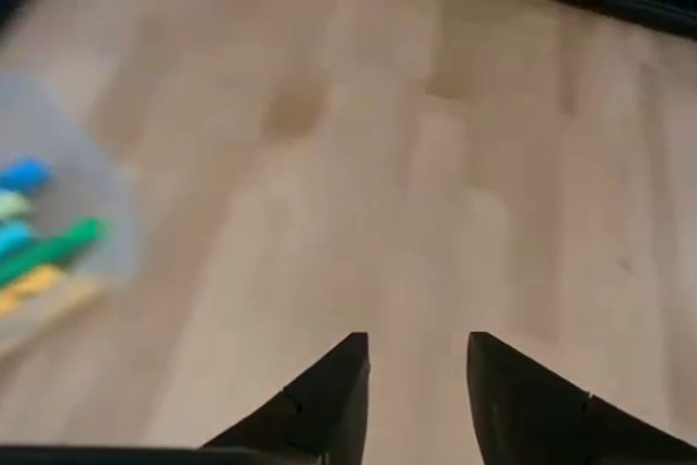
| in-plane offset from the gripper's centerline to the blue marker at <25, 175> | left 26 cm, up 0 cm |
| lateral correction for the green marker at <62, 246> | left |
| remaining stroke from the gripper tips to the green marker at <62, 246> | 22 cm |
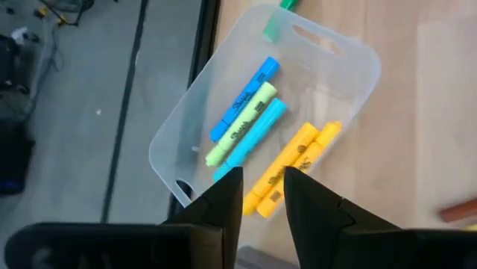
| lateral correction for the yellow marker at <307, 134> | right |
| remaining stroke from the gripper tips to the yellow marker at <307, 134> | 14 cm |
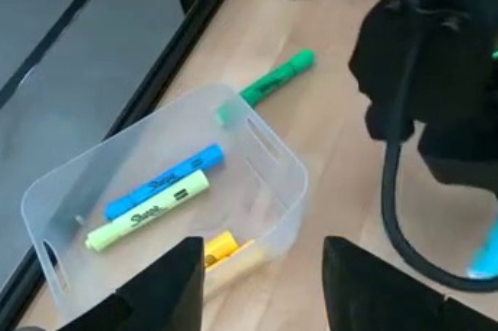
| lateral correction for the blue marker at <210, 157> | left |
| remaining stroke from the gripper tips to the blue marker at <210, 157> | 32 cm |
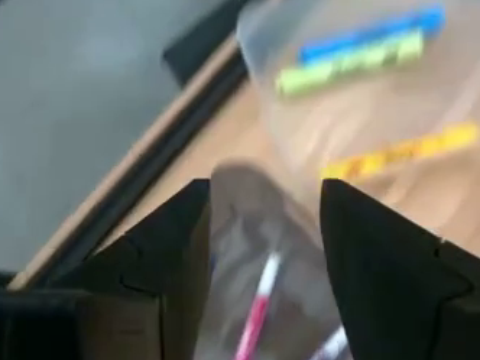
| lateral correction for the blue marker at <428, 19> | right |
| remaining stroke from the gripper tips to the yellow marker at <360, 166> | 22 cm |
